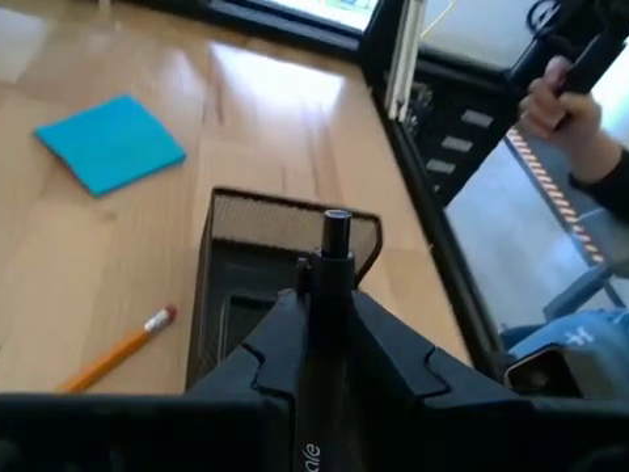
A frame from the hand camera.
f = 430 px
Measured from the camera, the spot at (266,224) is 25.9 centimeters away.
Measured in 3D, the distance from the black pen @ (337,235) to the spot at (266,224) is 16.1 centimeters.
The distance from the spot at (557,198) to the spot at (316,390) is 265.2 centimeters.
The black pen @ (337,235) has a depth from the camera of 10.1 centimeters.
